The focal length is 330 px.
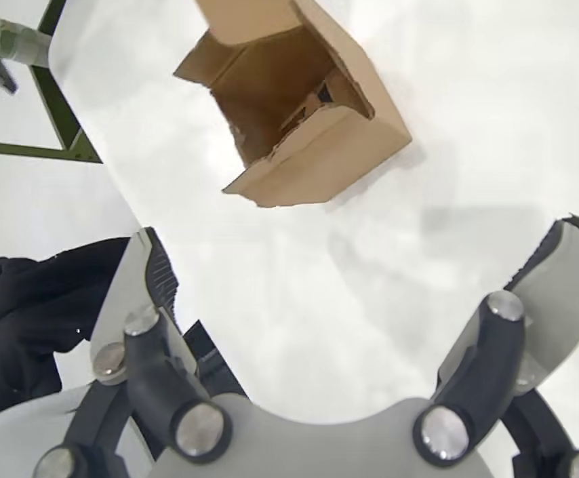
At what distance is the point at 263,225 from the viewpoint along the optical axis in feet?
0.956

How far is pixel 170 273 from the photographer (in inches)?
4.63

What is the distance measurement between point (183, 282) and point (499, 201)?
30.9cm

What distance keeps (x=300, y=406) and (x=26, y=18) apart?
101.19 inches

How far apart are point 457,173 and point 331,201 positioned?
9.4 cm

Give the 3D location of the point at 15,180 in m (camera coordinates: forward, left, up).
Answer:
(1.805, 1.423, 0.309)

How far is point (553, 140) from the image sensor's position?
15.9 cm

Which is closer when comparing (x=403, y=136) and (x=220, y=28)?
(x=220, y=28)

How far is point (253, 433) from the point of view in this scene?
0.064 meters

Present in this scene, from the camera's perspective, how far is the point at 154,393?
73 millimetres

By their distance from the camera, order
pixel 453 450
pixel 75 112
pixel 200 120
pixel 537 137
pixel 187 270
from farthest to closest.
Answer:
pixel 75 112, pixel 187 270, pixel 200 120, pixel 537 137, pixel 453 450

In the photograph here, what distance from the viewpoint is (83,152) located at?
0.731 metres

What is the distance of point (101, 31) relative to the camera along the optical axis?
0.400 m

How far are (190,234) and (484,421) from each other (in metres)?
0.321

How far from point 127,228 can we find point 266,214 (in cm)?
123.0

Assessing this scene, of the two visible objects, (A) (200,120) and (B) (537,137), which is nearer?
(B) (537,137)

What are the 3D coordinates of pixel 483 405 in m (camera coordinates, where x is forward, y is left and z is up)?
(0.062, -0.038, -0.034)

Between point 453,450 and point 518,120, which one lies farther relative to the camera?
point 518,120

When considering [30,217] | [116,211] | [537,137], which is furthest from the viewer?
[30,217]

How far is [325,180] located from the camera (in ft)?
0.654

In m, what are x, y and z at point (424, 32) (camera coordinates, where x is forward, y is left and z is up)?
(0.189, -0.086, 0.136)

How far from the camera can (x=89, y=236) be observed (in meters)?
1.492

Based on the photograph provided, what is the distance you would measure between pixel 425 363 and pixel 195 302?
234mm
